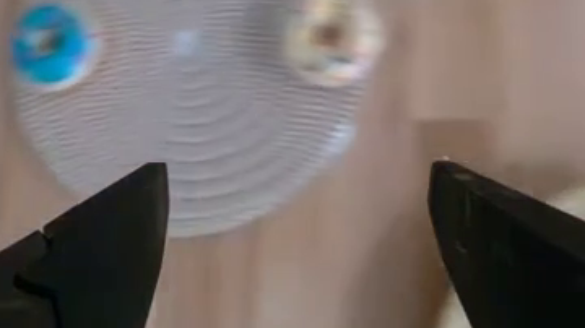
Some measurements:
Operator: Planning a pinch grasp on the blue donut: how wide is it? Report lengths in cm. Number only.
Robot: 4.5
Operator: Quick one: depth of the blue donut? Report lengths in cm. Number only.
Robot: 27.0
